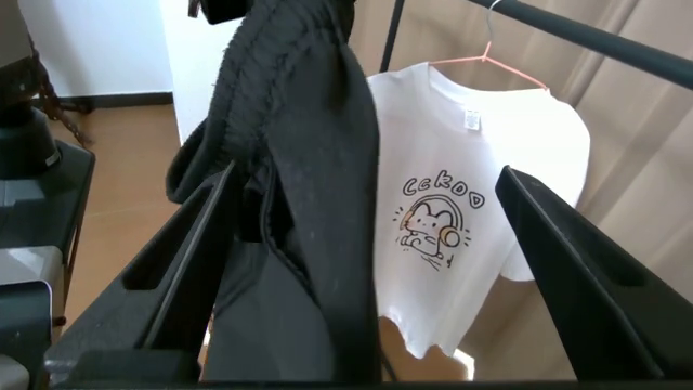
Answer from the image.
[INFO] pixel (x=102, y=86) camera distance: 2.23 metres
[INFO] measured depth of pixel (x=532, y=330): 1.08 metres
[INFO] distance between pixel (x=86, y=276) and pixel (x=144, y=222): 0.33 metres
[INFO] pixel (x=129, y=77) z-depth: 2.26 metres
[INFO] pixel (x=116, y=18) observed depth: 2.03 metres
[INFO] camera-to-pixel (x=86, y=276) distance: 1.32 metres
[INFO] pixel (x=129, y=77) distance from pixel (x=62, y=68): 0.35 metres
